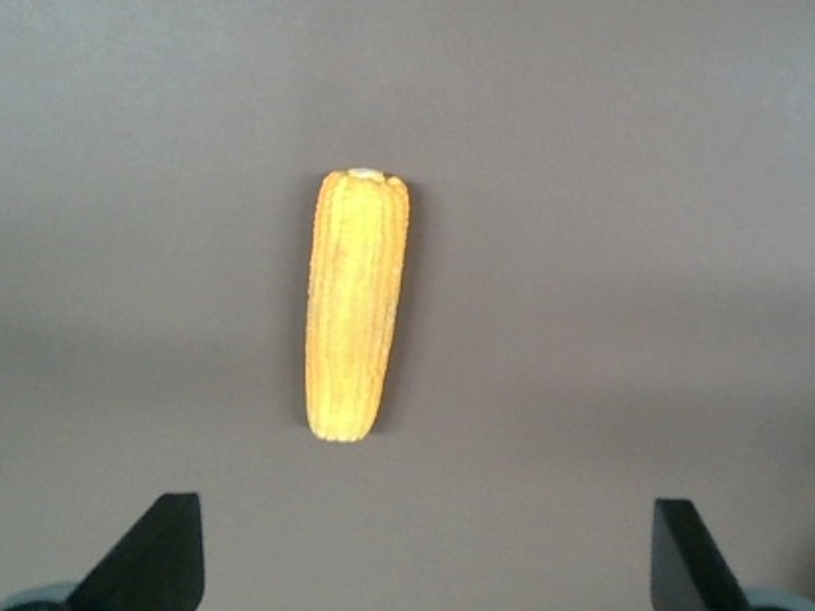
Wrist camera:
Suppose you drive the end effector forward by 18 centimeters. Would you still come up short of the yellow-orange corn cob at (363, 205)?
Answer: Yep
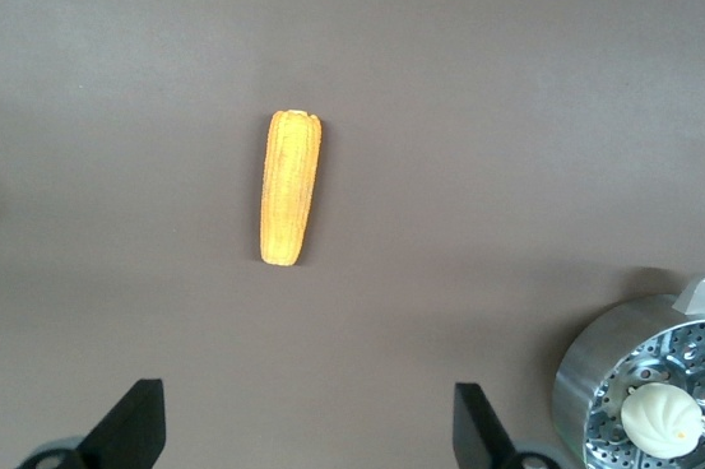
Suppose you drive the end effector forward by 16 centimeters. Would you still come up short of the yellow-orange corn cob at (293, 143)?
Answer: Yep
